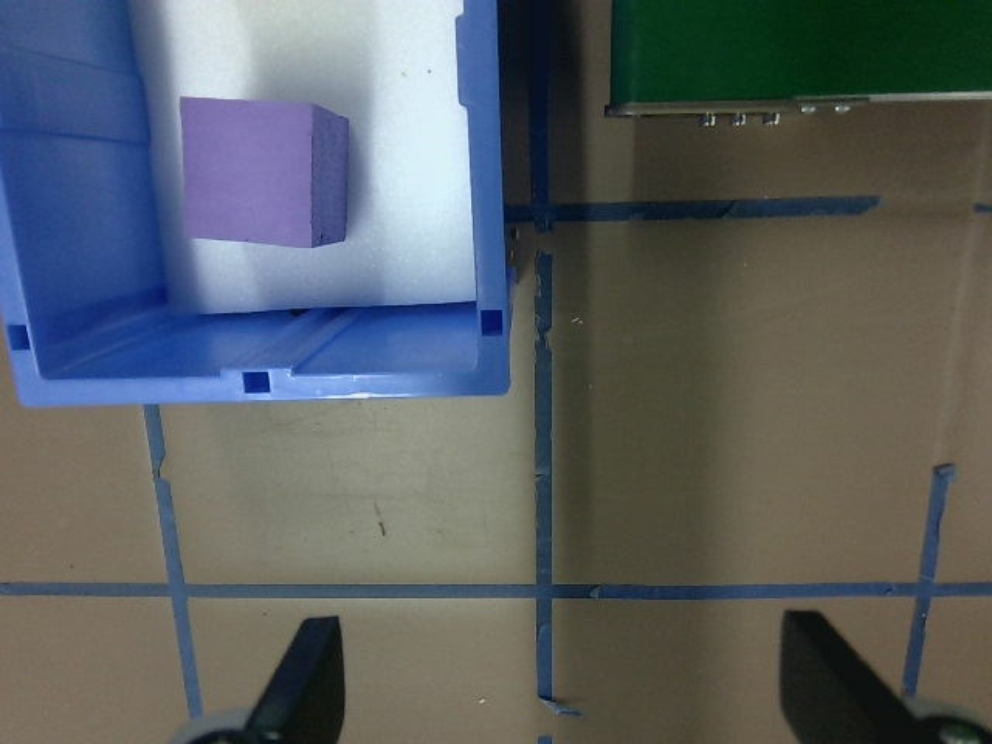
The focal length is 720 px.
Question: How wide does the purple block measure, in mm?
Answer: ~76 mm

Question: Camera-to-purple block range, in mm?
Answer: ~312 mm

